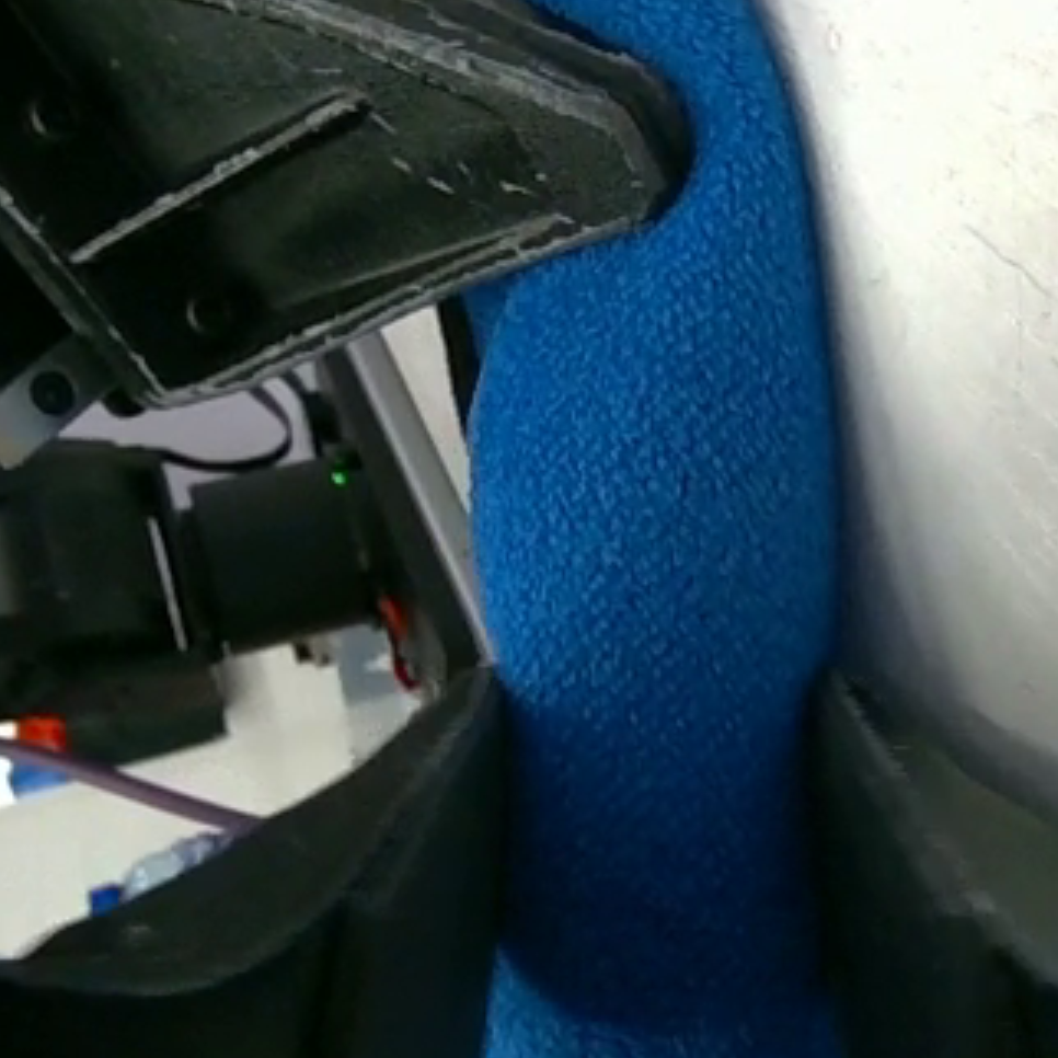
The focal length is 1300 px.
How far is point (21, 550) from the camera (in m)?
0.39
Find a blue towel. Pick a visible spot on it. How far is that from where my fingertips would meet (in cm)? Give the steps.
Where the fingertips would meet: at (658, 699), depth ≈ 14.9 cm
Blue towel: at (655, 392), depth ≈ 13.4 cm
Forward = object depth − fingertip depth = 13.4 − 14.9 = -1.5 cm
Right of the fingertips ≈ 0.0 cm
Down from the fingertips ≈ -3.3 cm
Total distance = √(forward² + right² + down²) = √((-1.5)² + 0.0² + (-3.3)²) = 3.6 cm
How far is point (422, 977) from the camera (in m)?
0.09
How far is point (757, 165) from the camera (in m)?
0.14
